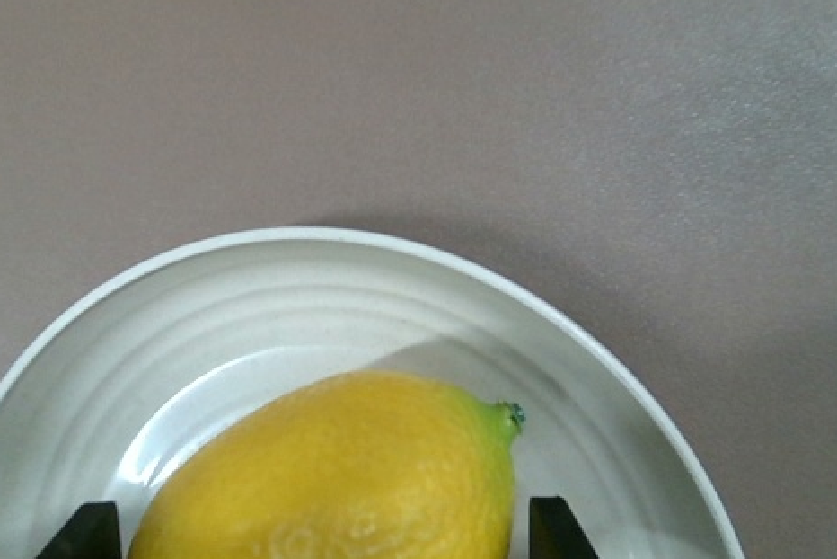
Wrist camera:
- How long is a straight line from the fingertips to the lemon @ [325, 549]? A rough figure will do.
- Around 4 centimetres, I'd say.
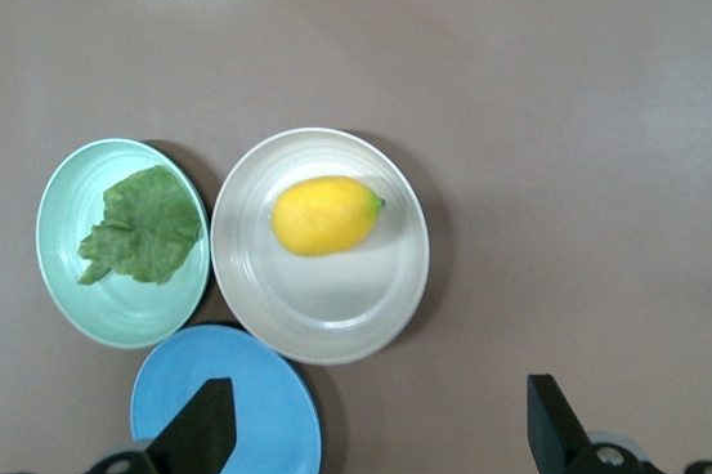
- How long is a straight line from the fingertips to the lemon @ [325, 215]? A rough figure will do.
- Around 23 centimetres, I'd say.
